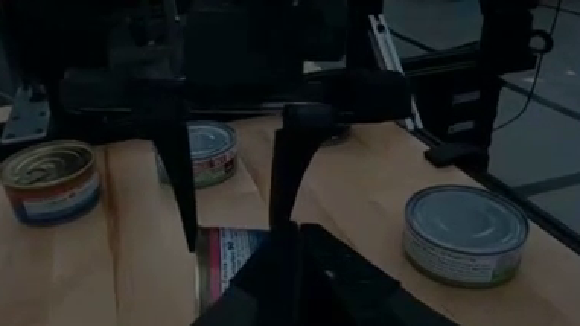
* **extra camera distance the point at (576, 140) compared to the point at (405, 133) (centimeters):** 171.3
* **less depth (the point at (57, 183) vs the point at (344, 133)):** point at (57, 183)
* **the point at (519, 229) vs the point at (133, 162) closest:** point at (519, 229)
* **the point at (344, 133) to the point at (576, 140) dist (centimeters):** 210.3
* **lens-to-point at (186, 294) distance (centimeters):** 34.9
